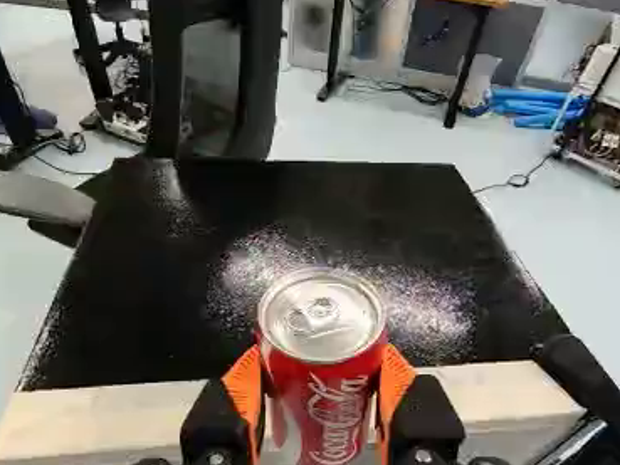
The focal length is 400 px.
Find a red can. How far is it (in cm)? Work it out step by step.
Location: (321, 318)
Opposite edges: (267, 370), (377, 370)
Span in the image = 377 − 267 = 110 px
Actual span ≈ 4.8 cm
Depth = focal length × actual span / span in the image = 400 × 4.8 / 110 = 17.5 cm
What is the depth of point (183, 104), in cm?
61.9
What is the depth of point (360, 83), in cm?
308.5
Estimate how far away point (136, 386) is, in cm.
30.8
